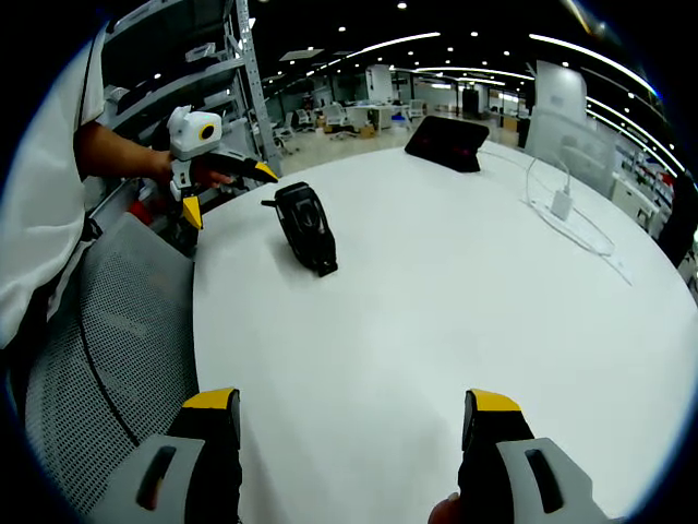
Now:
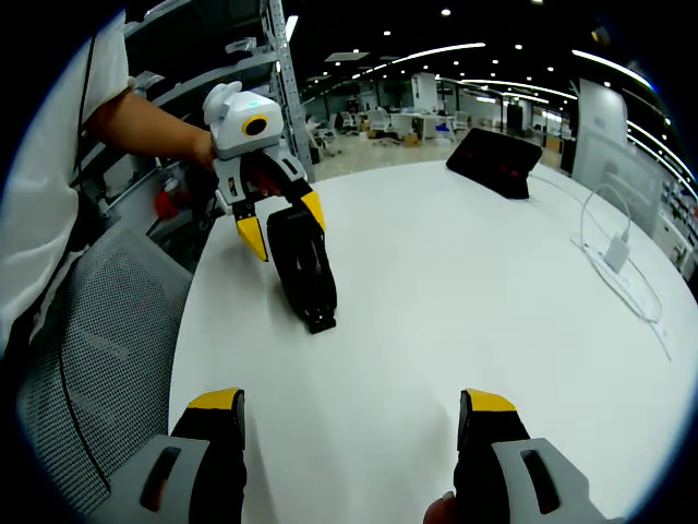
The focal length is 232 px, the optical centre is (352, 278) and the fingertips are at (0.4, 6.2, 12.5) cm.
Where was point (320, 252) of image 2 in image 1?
[320, 213]
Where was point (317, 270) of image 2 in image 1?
[320, 229]
